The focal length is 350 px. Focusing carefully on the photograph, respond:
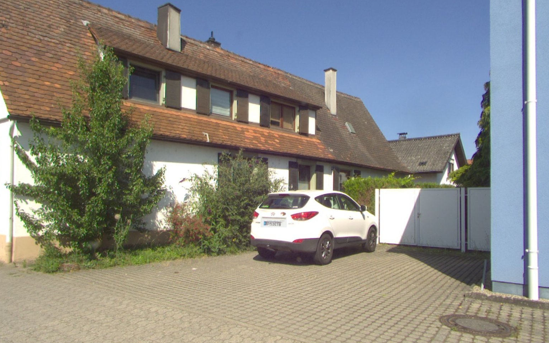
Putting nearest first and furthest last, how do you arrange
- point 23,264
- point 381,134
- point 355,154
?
1. point 23,264
2. point 355,154
3. point 381,134

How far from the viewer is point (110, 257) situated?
25.4 feet

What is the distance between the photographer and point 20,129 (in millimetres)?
7805

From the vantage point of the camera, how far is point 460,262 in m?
8.48

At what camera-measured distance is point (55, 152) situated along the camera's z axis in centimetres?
721

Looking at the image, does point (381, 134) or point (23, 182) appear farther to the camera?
point (381, 134)

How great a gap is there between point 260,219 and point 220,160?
12.5ft

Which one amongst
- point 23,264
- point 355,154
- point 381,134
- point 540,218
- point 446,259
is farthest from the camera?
point 381,134

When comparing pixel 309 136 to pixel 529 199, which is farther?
pixel 309 136

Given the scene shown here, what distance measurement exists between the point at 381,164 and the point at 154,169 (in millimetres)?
11859

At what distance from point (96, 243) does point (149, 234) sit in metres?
1.45

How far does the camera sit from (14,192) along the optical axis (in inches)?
304

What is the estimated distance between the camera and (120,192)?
8.16 metres

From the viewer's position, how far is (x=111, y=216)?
818cm

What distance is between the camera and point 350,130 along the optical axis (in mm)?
18515

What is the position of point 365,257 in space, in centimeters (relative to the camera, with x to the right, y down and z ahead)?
(233, 211, 886)

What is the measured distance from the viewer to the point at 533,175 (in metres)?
4.97

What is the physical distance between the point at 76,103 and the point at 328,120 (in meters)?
12.1

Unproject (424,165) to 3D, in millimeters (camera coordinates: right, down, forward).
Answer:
(9947, -393, 23329)

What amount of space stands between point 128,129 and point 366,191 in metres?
7.82

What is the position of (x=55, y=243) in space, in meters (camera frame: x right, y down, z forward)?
(-4.60, 1.46, 7.24)

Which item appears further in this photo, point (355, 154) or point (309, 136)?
point (355, 154)

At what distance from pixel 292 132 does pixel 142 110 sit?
252 inches
